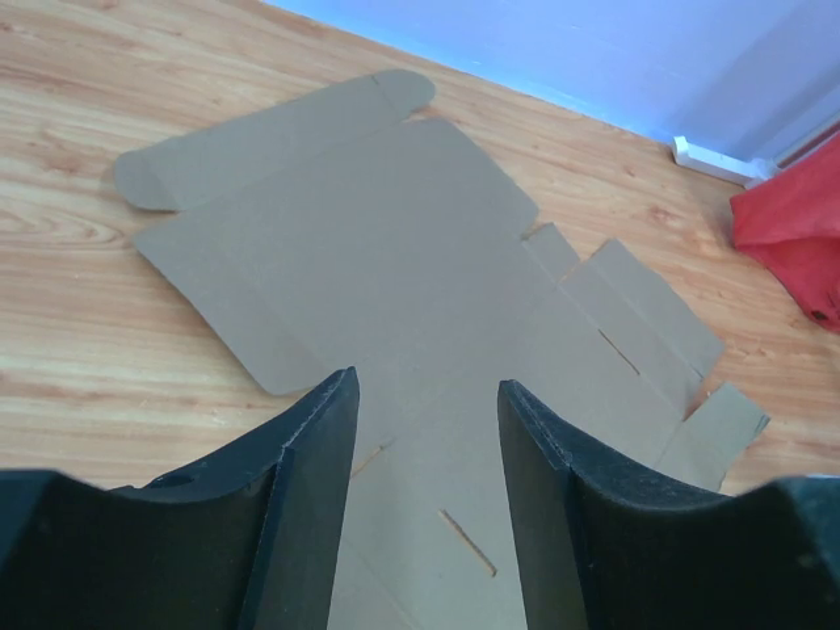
### how far left or right do the fingers have to go to be in line with the cardboard seen at <383, 252>
Give it in centimetres. Roughly is fine. Use signs: + is left.
4

### If the end effector travels 60cm straight along where it's pointed, does it stop short of the cardboard seen at <383, 252>? Return a boolean.
False

